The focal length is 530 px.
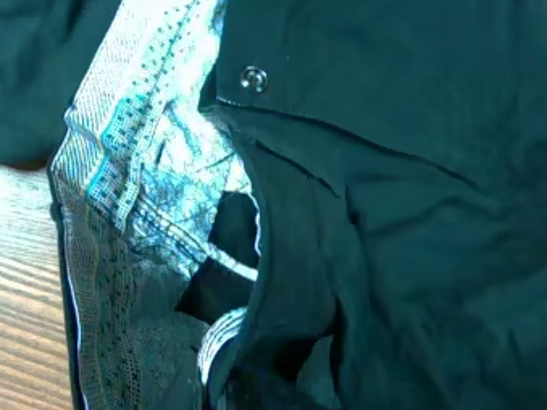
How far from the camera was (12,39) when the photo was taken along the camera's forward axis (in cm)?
25.5

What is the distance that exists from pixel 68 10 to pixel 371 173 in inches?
7.08

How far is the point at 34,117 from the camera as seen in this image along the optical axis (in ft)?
0.830

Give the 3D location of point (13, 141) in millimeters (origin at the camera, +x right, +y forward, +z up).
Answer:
(-131, 251, 32)

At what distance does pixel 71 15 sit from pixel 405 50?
0.178 m

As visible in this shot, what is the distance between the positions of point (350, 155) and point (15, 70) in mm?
180

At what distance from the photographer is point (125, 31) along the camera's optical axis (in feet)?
0.833

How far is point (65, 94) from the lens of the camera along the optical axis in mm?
257

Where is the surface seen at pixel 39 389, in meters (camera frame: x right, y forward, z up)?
(-0.132, 0.281, -0.104)

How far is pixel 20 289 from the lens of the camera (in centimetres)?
28.0

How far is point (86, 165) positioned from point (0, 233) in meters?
0.072

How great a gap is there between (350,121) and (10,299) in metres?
0.211

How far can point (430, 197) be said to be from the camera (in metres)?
0.295

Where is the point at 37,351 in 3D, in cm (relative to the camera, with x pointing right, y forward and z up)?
(-13.3, 28.1, -8.2)

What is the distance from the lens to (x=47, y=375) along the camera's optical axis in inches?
11.10

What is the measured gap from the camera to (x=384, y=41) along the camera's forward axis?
291 mm

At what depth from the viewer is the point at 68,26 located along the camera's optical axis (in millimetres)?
260

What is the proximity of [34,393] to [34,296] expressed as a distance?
55 millimetres
